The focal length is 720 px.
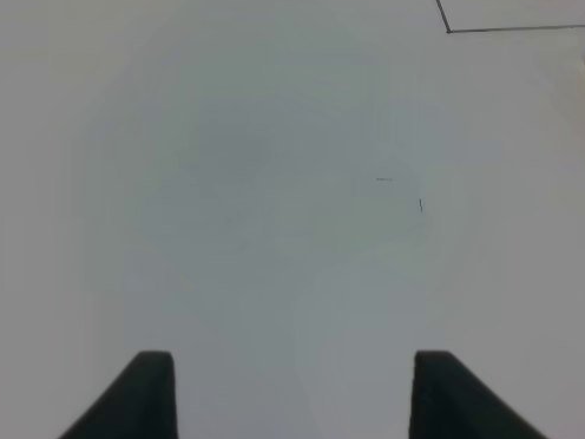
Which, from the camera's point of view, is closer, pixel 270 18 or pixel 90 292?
pixel 90 292

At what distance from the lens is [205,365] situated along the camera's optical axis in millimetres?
299

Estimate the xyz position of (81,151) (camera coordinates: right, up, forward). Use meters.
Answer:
(-0.110, 0.035, 0.373)

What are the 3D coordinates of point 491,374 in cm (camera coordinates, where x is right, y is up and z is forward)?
(8.2, -6.4, 30.3)

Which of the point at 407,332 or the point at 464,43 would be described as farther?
the point at 464,43

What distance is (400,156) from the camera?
1.243 ft

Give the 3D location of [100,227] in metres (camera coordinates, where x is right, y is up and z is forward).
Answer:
(-0.092, -0.004, 0.342)

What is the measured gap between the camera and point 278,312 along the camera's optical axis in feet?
1.038

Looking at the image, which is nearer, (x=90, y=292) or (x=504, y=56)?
(x=90, y=292)

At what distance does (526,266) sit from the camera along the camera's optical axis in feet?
1.108

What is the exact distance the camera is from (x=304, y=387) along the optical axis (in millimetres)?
295

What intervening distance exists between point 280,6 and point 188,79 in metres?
0.091

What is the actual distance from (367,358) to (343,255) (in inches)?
2.09

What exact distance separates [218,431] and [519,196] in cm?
18.9

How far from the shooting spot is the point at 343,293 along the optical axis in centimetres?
32.4

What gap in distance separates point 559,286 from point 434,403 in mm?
241

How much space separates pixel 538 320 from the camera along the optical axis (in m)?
0.320

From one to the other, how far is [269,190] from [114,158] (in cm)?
8.3

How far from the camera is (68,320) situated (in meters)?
0.310

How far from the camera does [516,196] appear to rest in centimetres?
36.4

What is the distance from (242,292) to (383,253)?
7.0 cm
